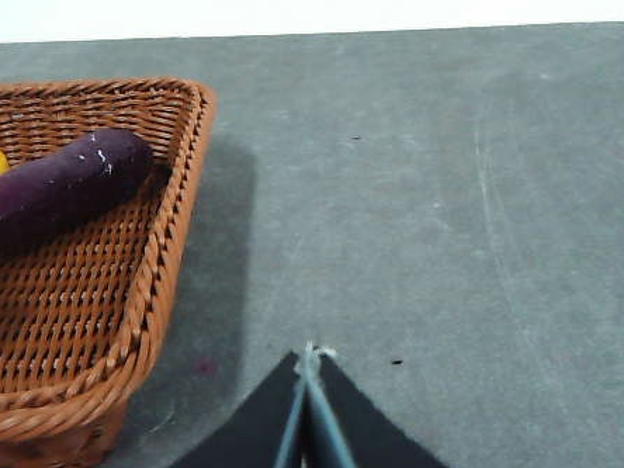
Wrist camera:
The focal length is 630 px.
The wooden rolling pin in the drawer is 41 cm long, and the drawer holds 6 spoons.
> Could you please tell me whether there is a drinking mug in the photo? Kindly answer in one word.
No
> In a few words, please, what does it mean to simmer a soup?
Cook it gently just below boiling
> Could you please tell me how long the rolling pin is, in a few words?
41 cm long
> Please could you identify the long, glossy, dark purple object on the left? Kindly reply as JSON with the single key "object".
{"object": "eggplant"}
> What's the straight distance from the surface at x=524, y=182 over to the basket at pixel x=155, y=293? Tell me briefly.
Around 28.4 centimeters.
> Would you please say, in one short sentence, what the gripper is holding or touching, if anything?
The gripper does not appear to be holding anything.
